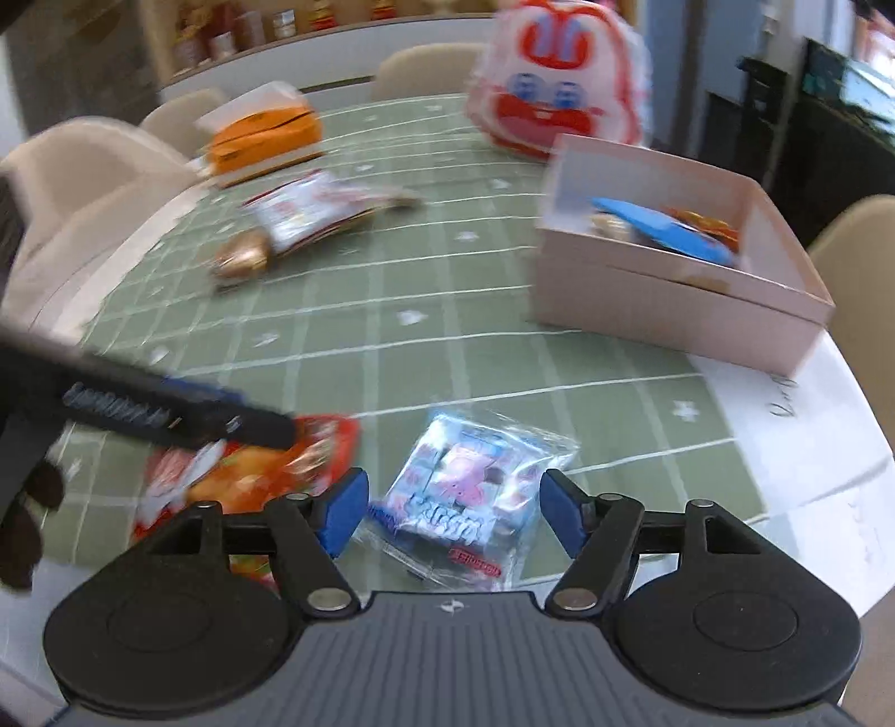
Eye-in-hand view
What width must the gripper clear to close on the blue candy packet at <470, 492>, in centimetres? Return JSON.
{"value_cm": 6.3}

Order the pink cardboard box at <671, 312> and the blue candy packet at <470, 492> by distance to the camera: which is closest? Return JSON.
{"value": "blue candy packet"}

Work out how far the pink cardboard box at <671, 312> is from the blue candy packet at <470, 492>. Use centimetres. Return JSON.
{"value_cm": 15.8}

